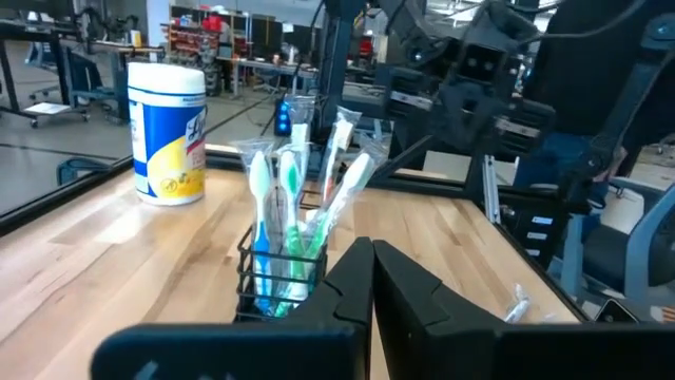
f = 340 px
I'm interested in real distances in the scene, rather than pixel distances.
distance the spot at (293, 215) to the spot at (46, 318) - 24.9 cm
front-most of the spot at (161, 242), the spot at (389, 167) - the spot at (161, 242)
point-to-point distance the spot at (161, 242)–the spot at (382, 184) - 43.6 cm
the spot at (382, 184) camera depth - 72.3 cm
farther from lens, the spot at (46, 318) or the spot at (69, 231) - the spot at (69, 231)
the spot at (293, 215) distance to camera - 28.7 cm
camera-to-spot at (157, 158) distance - 49.9 cm
